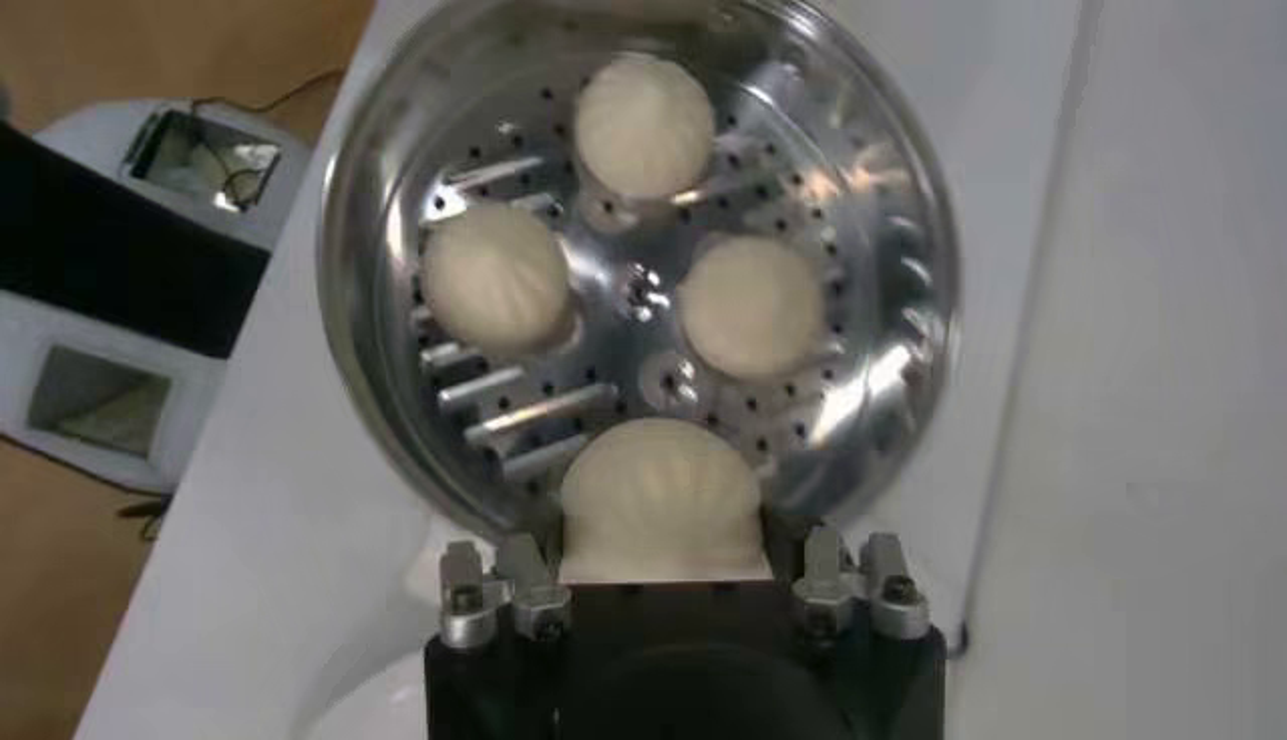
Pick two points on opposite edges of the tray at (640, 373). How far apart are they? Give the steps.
True size ≈ 28.7 cm
Opposite edges: (320, 268), (956, 268)
Apparent size = 956 − 320 = 636 px
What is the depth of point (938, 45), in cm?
59.3
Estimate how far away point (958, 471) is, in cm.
54.1
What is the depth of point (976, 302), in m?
0.562
